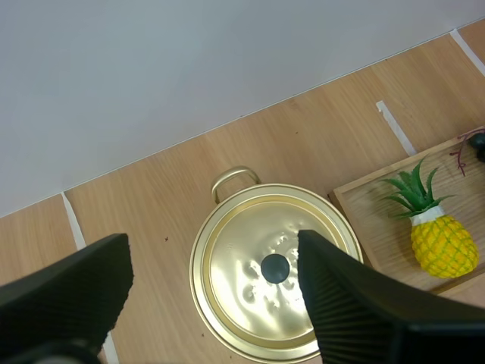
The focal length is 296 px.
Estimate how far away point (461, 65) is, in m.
0.431
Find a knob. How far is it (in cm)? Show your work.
Pixel: (275, 268)
Opposite edges: (260, 269), (289, 269)
Span in pixels = 289 - 260 = 29 px
Real span: about 2.8 cm
Distance = focal length * real span / span in pixels = 296 * 2.8 / 29 = 28.6 cm
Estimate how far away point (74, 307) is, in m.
0.082
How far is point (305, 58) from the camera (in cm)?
35.1
